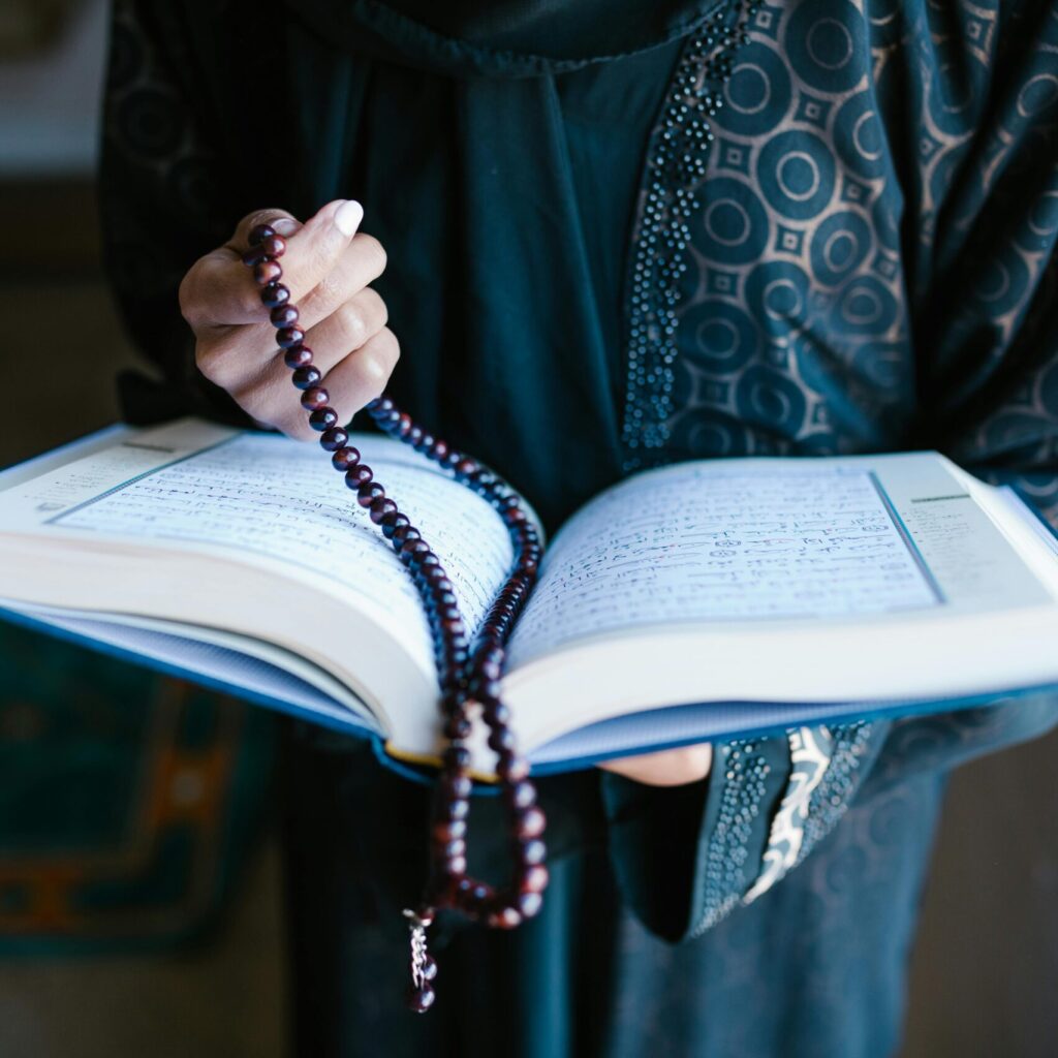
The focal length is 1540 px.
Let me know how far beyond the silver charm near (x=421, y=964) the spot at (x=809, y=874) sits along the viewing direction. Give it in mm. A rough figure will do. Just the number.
233
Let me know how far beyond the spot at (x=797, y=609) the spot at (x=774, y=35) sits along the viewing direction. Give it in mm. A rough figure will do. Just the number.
114
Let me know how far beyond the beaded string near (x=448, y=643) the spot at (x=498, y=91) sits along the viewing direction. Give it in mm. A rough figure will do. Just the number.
114
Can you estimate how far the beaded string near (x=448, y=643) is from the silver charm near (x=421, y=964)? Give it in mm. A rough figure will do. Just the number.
136
